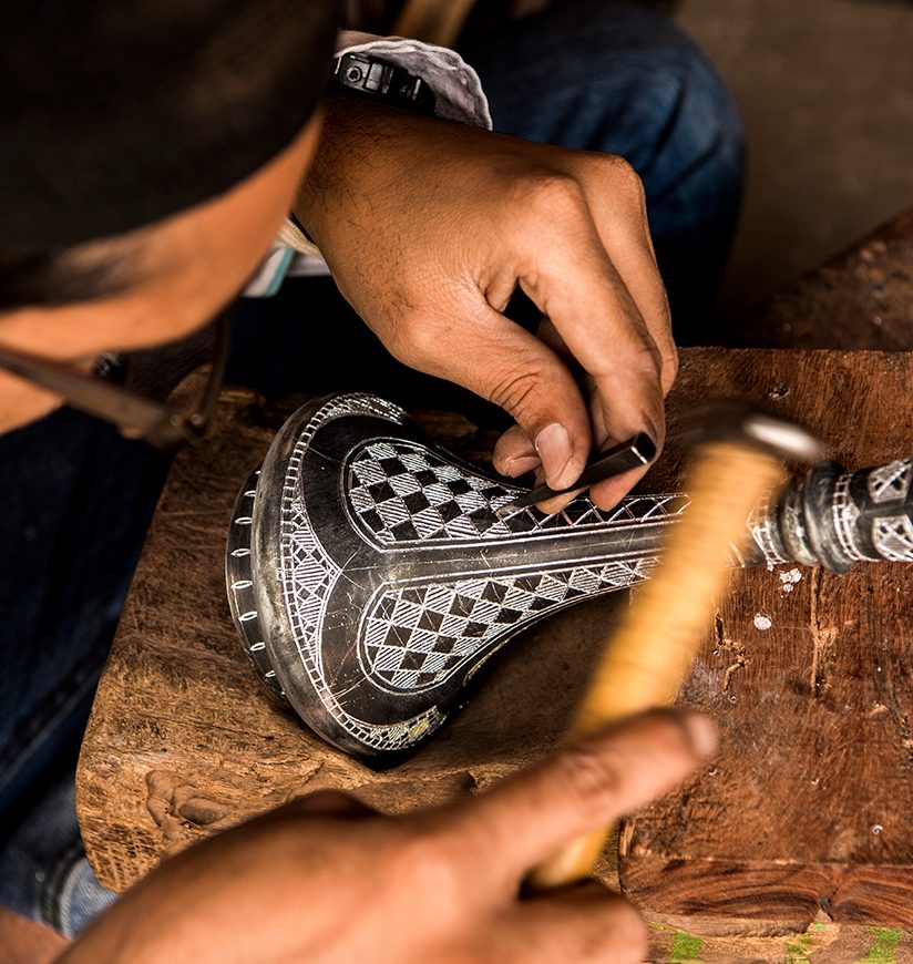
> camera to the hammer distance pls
around 51.1 cm
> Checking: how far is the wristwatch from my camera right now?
around 67.2 cm
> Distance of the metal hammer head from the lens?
around 53.4 cm
